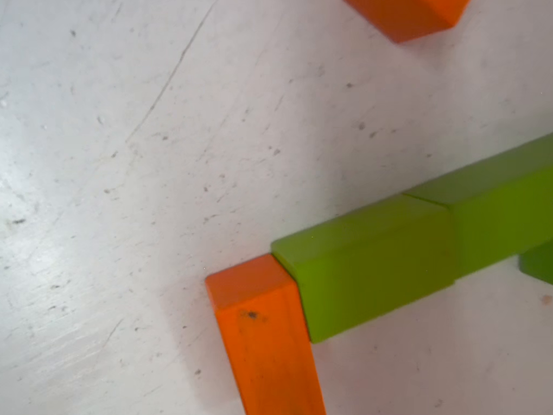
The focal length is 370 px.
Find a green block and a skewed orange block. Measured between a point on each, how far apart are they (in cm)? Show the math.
Green block: at (369, 261), depth: about 12.9 cm
Skewed orange block: at (253, 291), depth: about 12.7 cm
Difference across the image: about 4.2 cm
Depth difference = 12.9 - 12.7 = 0.2 cm
Distance = sqrt(difference across the image^2 + depth difference^2) = sqrt(4.2^2 + 0.2^2) = 4.2 cm
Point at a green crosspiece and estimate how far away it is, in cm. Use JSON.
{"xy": [546, 202], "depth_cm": 14.1}
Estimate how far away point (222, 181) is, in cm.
14.0
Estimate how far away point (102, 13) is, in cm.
11.7
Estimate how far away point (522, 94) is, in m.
0.16
